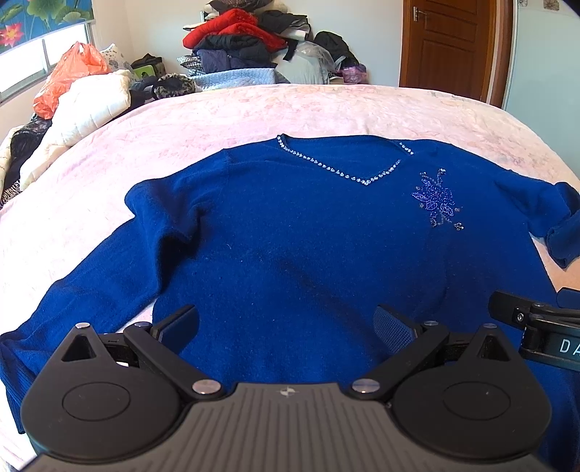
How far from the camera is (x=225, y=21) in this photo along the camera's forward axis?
131.0cm

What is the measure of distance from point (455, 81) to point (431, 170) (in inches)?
95.97

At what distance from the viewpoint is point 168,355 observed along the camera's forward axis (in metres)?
0.07

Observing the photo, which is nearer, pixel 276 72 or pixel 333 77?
pixel 276 72

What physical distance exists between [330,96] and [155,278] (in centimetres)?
58.5

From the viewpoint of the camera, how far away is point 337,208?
284 millimetres

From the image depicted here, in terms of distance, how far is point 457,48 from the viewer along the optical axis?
1.59 meters

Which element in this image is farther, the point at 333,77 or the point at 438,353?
the point at 333,77

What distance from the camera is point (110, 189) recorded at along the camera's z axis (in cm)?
36.7

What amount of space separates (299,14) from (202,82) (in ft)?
5.17

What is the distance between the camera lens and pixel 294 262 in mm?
240

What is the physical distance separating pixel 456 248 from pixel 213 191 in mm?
287

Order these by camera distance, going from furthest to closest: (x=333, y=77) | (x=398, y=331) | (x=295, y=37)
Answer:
(x=333, y=77)
(x=295, y=37)
(x=398, y=331)

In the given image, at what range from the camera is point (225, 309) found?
0.701 ft

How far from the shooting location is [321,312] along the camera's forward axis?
198 mm

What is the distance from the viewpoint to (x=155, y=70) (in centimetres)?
208.8

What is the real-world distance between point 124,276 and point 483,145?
0.62m

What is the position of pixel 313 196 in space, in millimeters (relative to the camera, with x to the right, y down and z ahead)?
(30, -51, 302)

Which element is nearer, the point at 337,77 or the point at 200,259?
the point at 200,259

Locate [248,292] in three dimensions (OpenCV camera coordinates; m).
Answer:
(-0.031, 0.042, 0.221)

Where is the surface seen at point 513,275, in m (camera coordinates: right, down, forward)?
(0.231, 0.034, 0.203)

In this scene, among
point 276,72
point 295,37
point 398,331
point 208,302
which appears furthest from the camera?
point 295,37

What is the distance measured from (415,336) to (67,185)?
0.59 metres
